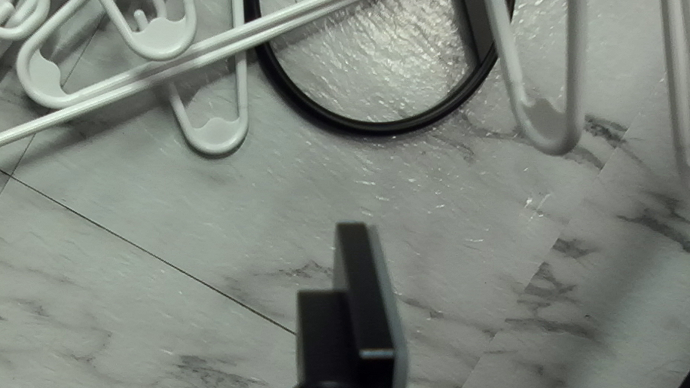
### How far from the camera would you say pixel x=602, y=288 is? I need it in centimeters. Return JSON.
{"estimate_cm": 55}

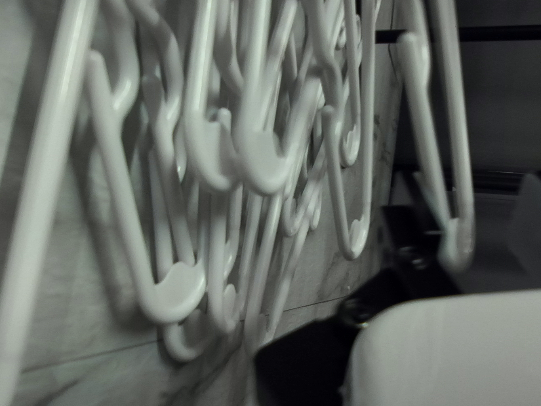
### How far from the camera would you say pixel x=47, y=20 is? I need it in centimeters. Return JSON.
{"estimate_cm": 10}

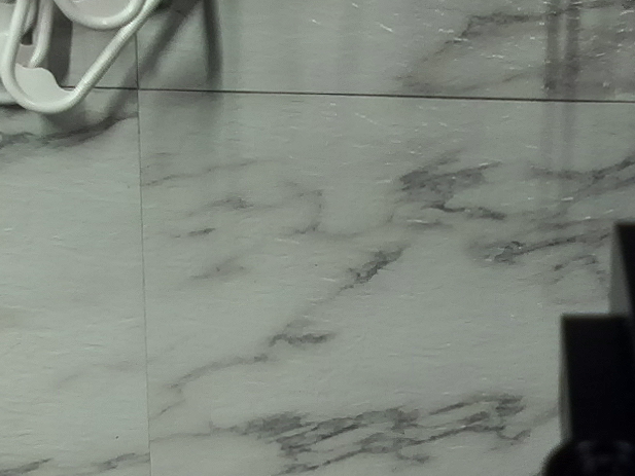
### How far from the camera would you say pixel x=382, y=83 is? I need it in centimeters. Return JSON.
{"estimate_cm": 59}

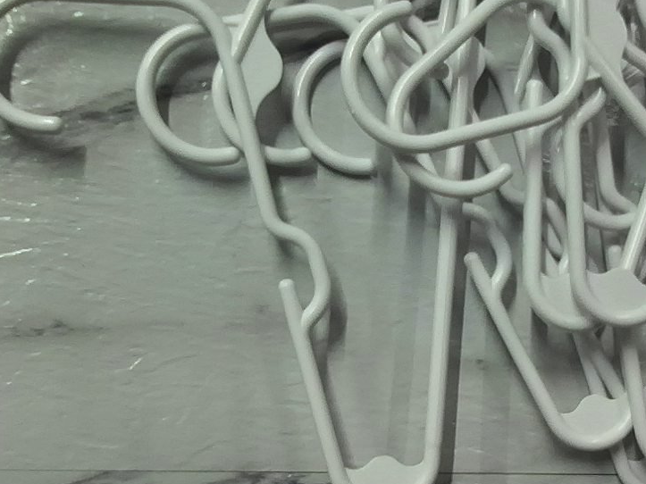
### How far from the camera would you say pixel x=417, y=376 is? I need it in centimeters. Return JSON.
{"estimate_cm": 33}

